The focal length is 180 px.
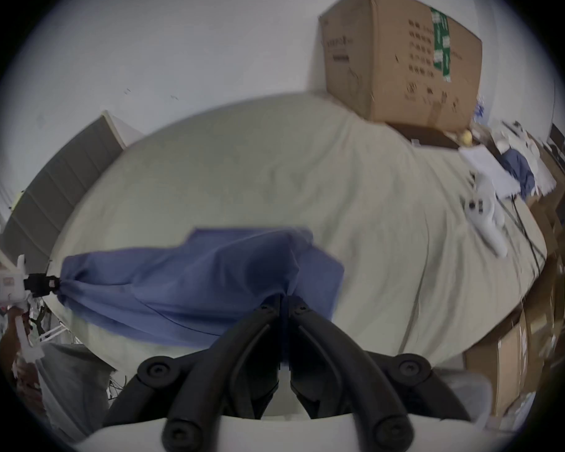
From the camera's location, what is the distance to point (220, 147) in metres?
0.429

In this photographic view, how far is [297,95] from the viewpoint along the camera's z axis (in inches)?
30.09

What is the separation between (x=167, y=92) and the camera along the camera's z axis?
72.8 cm

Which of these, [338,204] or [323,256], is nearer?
[323,256]

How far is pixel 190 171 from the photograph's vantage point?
375mm

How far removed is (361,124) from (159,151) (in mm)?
726

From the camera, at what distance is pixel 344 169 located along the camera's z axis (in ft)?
0.978

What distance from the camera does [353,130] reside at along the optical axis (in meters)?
0.405

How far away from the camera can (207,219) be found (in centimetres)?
26.7

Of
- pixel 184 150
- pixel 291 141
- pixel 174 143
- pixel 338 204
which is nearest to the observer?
pixel 338 204

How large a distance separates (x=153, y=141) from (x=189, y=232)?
2.774 ft

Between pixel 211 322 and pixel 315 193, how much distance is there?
0.751 ft

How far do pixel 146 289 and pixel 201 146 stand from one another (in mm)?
433

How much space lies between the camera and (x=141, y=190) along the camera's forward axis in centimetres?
37.1

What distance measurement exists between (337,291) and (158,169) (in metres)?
0.559

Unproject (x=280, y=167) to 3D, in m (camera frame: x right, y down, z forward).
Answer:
(-0.003, -0.113, 0.325)

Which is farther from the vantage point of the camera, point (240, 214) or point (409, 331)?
point (240, 214)

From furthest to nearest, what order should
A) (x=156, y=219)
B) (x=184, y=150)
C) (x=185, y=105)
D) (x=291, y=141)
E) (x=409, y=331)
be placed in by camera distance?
(x=185, y=105) > (x=184, y=150) > (x=291, y=141) > (x=156, y=219) > (x=409, y=331)

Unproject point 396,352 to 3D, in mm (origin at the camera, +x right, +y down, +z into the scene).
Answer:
(113, 126, 122)

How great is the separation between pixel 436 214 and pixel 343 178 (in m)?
0.172

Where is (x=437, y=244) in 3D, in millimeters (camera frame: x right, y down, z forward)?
(216, 26, 182)

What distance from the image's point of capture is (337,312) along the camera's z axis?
160mm

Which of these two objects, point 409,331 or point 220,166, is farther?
point 220,166
